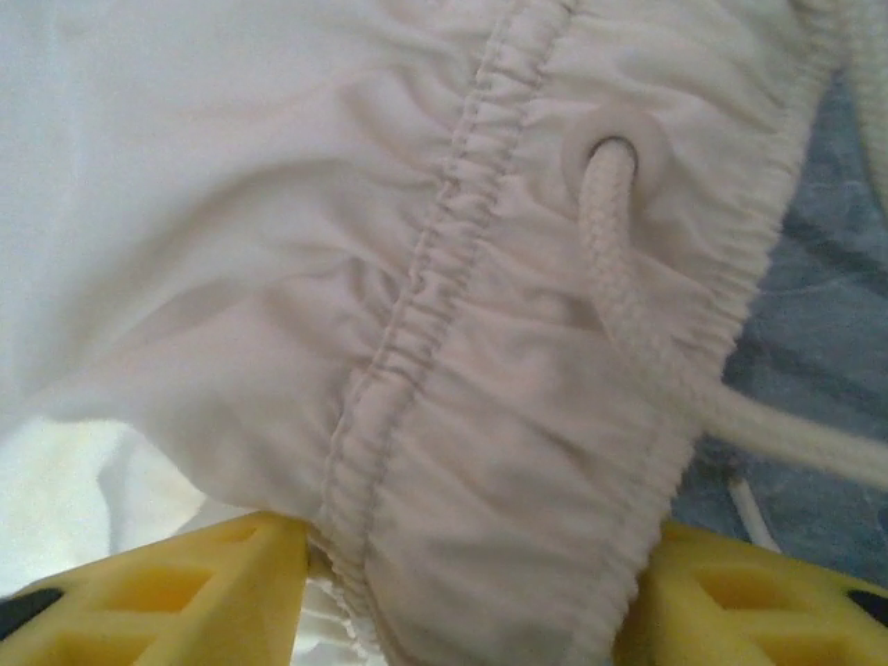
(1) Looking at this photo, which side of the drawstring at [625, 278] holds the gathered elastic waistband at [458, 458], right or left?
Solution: Left.
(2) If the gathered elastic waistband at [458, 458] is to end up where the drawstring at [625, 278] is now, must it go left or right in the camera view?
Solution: Right.
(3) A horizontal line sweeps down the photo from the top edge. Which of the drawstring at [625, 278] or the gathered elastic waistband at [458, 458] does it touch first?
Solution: The drawstring.
